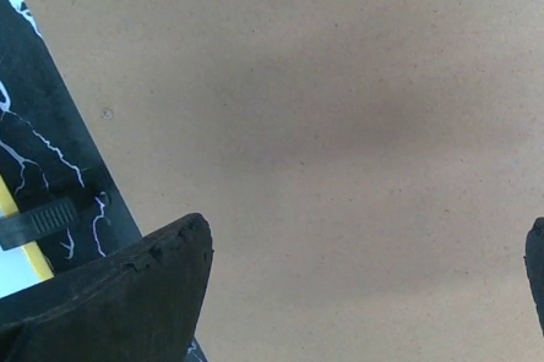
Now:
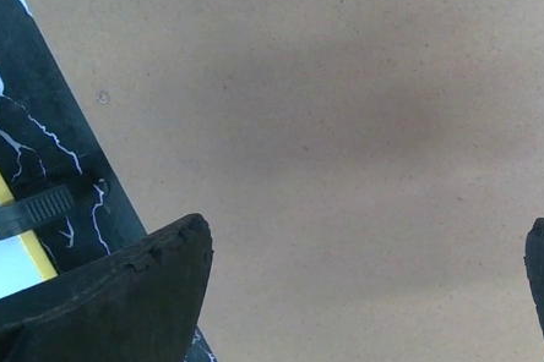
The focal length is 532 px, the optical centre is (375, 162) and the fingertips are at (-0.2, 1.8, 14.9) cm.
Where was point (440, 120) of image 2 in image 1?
[428, 136]
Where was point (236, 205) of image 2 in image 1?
[234, 218]
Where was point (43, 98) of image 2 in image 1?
[48, 114]
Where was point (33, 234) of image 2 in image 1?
[36, 245]
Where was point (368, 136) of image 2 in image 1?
[360, 151]
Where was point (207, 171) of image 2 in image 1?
[206, 184]
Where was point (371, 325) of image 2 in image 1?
[363, 333]
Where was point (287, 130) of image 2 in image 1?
[283, 145]
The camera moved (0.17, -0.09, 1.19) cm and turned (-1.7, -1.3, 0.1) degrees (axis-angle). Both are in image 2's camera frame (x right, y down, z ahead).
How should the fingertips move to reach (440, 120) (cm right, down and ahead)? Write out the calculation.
Match in image 1: (428, 136)
Lens distortion: small
Corrected for the turn = (428, 136) rotated by (1.7, 1.3, -0.1) degrees = (440, 120)
Shift in x = 440 - 440 = 0 px, too small to triangulate
Depth ≈ 20.1 cm
Right of the camera = (x - centre x) · depth / focal length = (440 - 375) · 20.1 / 532 = 2.5 cm
Down from the camera = (y - centre y) · depth / focal length = (120 - 162) · 20.1 / 532 = -1.6 cm
From the fingertips = (right, down, depth) - fingertips = (2.5, -1.6, 20.1) - (-0.2, 1.8, 14.9) = (2.7, -3.4, 5.2) cm
Between the fingers? no
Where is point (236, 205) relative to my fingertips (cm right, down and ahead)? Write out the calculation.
Match in image 1: (234, 218)
Lens distortion: small
Corrected for the turn = (234, 218) rotated by (1.7, 1.3, -0.1) degrees = (247, 202)
Shift in x = 247 - 236 = 11 px
Pixels from centre = 247 - 375 = -128 px
Depth = (focal length · move right - pixels from centre · move ahead) / shift = (532 · 0.17 - (-128) · 1.19) / 11 = (90.44 - (-152.32)) / 11 = 242.76 / 11 = 22.1 cm
Right of the camera = (x - centre x) · depth / focal length = (236 - 375) · 22.1 / 532 = -5.8 cm
Down from the camera = (y - centre y) · depth / focal length = (205 - 162) · 22.1 / 532 = 1.8 cm
From the fingertips = (right, down, depth) - fingertips = (-5.8, 1.8, 22.1) - (-0.2, 1.8, 14.9) = (-5.6, 0.0, 7.2) cm
Between the fingers? no
